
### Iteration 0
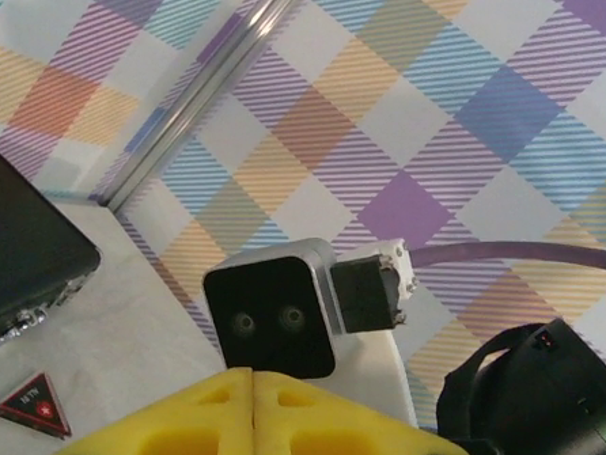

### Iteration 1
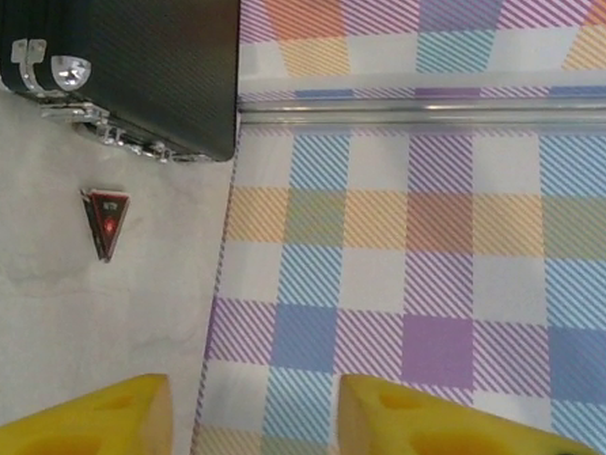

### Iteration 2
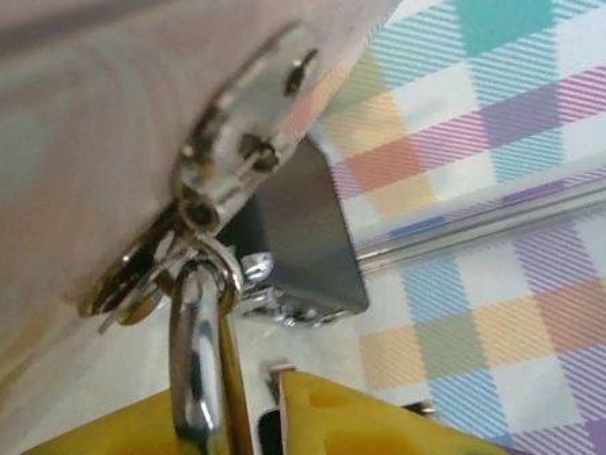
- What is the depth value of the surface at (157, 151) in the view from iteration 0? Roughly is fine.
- 80 cm.
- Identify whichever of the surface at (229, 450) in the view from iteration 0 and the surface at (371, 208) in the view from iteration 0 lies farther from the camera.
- The surface at (371, 208) in the view from iteration 0.
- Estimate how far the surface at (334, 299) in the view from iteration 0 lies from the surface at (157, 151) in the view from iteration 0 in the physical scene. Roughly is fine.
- 68 cm.
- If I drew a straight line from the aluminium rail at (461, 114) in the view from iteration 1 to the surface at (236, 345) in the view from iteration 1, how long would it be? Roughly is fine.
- 46 cm.
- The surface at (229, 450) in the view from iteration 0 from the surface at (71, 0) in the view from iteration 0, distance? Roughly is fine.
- 57 cm.
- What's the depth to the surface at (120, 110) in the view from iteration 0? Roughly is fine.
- 71 cm.
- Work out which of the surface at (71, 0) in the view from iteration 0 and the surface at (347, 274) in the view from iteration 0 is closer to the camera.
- The surface at (347, 274) in the view from iteration 0.
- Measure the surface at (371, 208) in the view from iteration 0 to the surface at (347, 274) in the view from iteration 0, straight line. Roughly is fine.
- 55 cm.
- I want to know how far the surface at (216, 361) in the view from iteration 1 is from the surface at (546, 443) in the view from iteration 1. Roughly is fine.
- 72 cm.
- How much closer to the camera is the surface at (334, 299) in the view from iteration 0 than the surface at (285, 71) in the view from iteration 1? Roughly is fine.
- 58 cm.
